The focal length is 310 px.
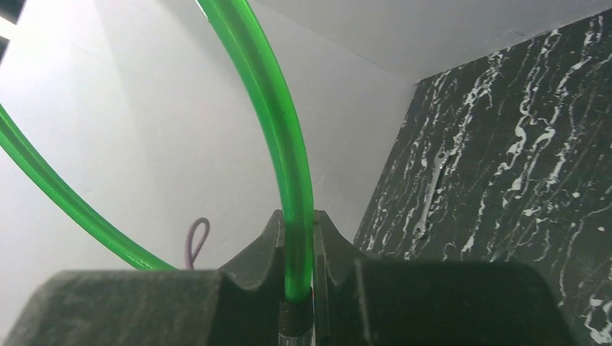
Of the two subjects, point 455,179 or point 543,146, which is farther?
point 455,179

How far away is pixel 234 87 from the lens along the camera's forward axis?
0.803 m

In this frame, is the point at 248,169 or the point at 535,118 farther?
the point at 248,169

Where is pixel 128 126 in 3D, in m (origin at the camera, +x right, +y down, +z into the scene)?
(-0.438, -0.122, 0.763)

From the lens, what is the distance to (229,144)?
81.5 cm

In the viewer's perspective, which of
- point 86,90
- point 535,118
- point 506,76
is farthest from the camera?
point 86,90

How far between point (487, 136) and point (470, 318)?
1.876 ft

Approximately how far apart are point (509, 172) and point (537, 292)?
0.494 meters

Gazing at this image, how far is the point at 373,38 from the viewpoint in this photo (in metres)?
0.746

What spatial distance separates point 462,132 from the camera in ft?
1.922

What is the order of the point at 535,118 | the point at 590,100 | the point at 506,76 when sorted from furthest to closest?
the point at 506,76 → the point at 535,118 → the point at 590,100

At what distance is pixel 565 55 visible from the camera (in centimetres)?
44.1

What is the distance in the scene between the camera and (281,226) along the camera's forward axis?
0.123 m

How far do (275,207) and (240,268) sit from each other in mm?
771

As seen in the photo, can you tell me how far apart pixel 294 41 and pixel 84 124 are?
1.834 feet

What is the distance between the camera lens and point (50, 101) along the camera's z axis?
72.5 centimetres

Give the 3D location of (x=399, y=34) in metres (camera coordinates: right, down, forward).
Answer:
(0.204, -0.312, 0.683)

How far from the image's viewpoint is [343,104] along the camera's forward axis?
86.5cm

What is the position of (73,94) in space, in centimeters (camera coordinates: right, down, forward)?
(-55.1, -19.3, 73.3)

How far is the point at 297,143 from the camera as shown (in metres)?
0.108

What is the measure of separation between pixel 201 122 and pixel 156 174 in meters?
0.172

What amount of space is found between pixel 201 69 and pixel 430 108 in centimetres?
56.8

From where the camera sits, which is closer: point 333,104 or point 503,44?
point 503,44
